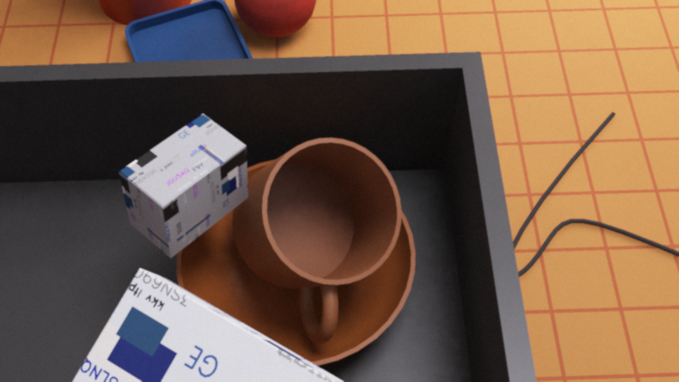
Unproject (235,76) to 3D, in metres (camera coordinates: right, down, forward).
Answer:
(-0.069, -0.076, 0.541)

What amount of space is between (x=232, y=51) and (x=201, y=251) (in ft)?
0.693

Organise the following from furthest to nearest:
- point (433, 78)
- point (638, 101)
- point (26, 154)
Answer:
point (638, 101), point (26, 154), point (433, 78)

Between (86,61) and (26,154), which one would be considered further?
(86,61)

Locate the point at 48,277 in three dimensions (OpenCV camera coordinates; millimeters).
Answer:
(-209, 62, 590)

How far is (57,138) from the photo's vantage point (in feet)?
1.939

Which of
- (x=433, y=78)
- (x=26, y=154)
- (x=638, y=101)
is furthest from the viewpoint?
(x=638, y=101)

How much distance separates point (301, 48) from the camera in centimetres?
71.4

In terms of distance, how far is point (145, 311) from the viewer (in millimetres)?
412

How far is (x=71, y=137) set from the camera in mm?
591

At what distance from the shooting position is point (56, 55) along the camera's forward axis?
0.712 metres

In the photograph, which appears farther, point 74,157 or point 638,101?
point 638,101

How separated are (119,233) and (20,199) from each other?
86 millimetres

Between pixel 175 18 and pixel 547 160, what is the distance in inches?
13.60

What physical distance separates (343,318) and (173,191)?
0.164 metres

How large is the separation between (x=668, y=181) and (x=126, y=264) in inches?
16.33

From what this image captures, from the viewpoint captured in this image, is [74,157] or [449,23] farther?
[449,23]

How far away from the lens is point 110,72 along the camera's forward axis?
542 millimetres

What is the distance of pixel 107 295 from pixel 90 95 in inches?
5.59

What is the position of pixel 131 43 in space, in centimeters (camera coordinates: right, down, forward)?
(-17.8, -12.6, 70.2)

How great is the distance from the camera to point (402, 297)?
0.533 meters

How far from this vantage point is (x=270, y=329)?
1.843ft

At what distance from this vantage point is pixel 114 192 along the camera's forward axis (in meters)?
0.630
